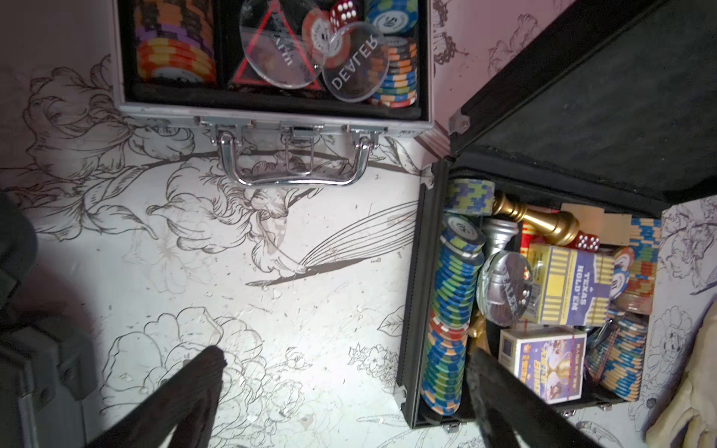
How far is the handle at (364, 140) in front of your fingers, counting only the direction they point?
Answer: About 12.7 cm along the axis.
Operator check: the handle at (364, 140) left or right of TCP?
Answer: Right, that's it.
